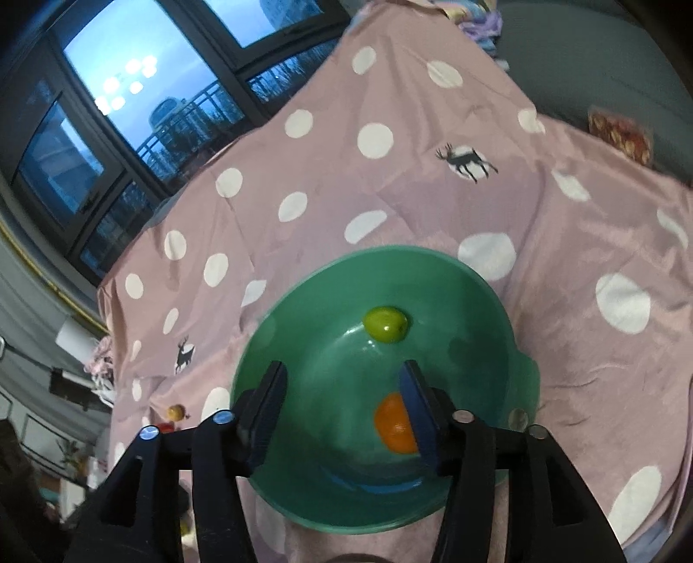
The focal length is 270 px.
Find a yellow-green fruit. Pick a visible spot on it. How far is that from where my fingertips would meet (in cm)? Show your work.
Where the fingertips would meet: pixel (347, 370), depth ≈ 12.9 cm
Yellow-green fruit: pixel (386, 323), depth ≈ 23.0 cm
Ahead = object depth - fingertip depth = 23.0 - 12.9 = 10.1 cm
Right of the fingertips ≈ 3.4 cm
Down from the fingertips ≈ -1.3 cm
Total distance = sqrt(ahead^2 + right^2 + down^2) = sqrt(10.1^2 + 3.4^2 + (-1.3)^2) = 10.7 cm
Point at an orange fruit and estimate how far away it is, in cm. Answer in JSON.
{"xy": [390, 419], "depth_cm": 15.6}
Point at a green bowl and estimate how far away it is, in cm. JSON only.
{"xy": [328, 474], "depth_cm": 17.8}
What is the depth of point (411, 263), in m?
0.204
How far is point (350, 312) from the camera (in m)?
0.256
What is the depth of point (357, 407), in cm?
21.8
